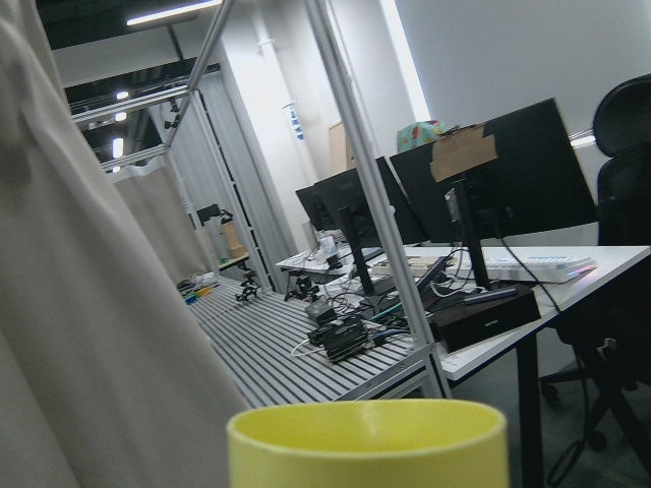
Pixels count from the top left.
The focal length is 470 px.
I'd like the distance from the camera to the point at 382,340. 107.5 centimeters
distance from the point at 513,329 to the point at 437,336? 16.4 centimeters
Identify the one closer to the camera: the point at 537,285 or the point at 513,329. The point at 513,329
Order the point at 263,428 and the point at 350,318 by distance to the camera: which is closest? The point at 263,428
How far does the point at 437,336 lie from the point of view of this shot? 109.1 centimeters
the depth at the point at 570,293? 110.8 centimeters
